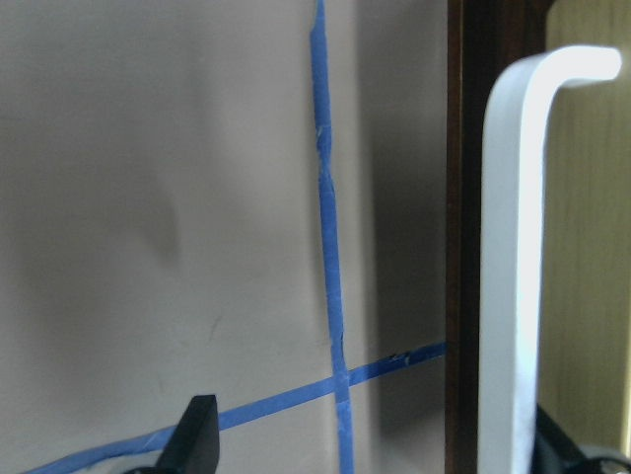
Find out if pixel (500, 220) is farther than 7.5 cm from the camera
yes
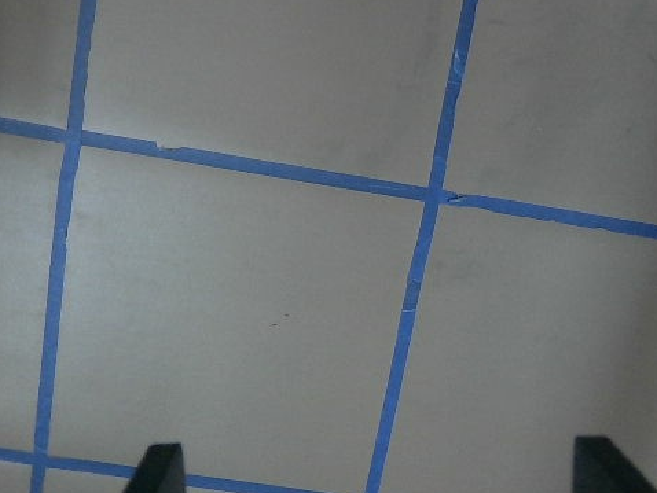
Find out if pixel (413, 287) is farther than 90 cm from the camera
no
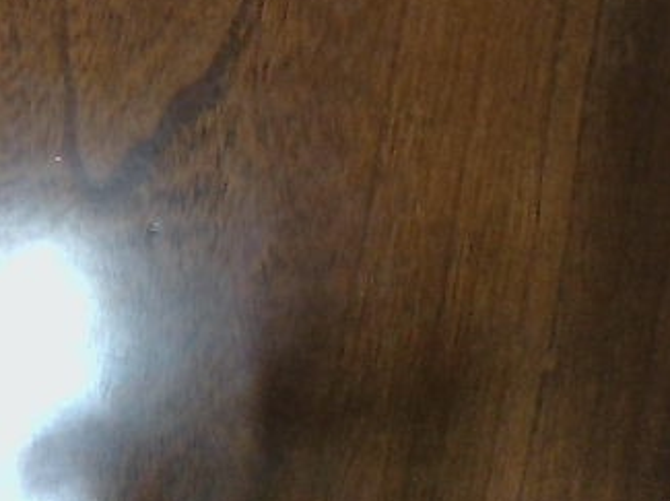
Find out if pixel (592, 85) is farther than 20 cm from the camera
yes
